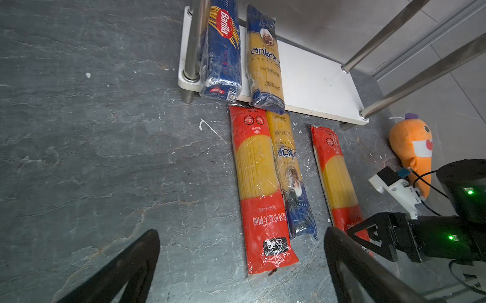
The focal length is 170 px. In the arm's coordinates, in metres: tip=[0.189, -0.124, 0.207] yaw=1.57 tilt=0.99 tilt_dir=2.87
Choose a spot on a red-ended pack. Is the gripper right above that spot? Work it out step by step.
Red-ended pack: at (270, 254)
Spot straight below the gripper: (191, 238)
Offset right in the image ≈ 0.121 m
Offset up in the image ≈ -0.022 m
Image right, in the arm's axes = (cos(yaw), sin(yaw)) = (cos(1.57), sin(1.57)) = (0.001, 1.000)
Image up, in the arm's axes = (-sin(yaw), cos(yaw)) = (-1.000, 0.001)
Move = offset right × image right + offset up × image up = 0.121 × (0.001, 1.000) + (-0.022) × (-1.000, 0.001) = (0.022, 0.121) m
Target = tip + move = (0.189, -0.124) + (0.022, 0.121) = (0.211, -0.003) m
Length of the move = √(0.022² + 0.121²) = 0.123 m
Lined up (within 0.02 m)? 0.123 ≥ 0.02, so no
